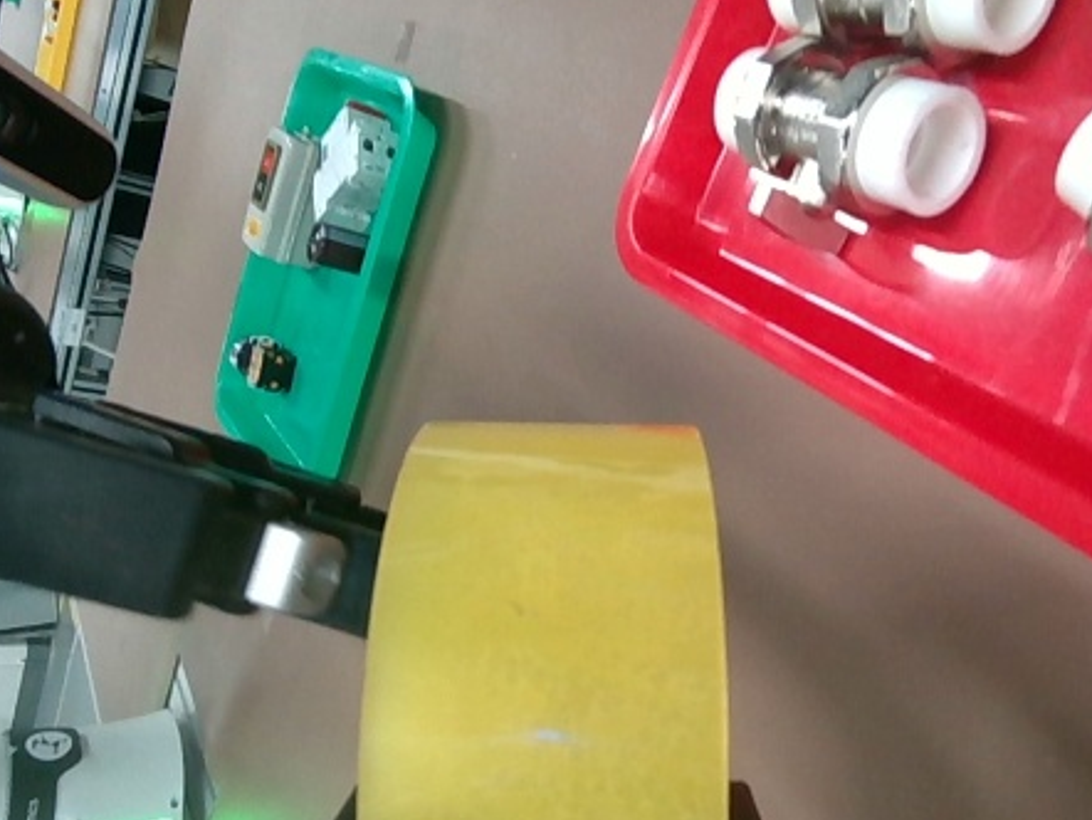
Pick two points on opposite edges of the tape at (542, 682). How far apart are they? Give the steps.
Real span ≈ 4.9 cm
Opposite edges: (361, 743), (727, 743)
Span in the image = 727 - 361 = 366 px
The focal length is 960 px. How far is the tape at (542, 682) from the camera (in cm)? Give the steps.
Distance = focal length * real span / span in the image = 960 * 4.9 / 366 = 12.9 cm
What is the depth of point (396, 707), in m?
0.13
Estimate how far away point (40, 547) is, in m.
0.22
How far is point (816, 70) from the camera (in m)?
0.34
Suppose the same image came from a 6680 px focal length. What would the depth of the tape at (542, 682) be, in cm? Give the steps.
Distance = focal length * real span / span in the image = 6680 * 4.9 / 366 = 89.4 cm
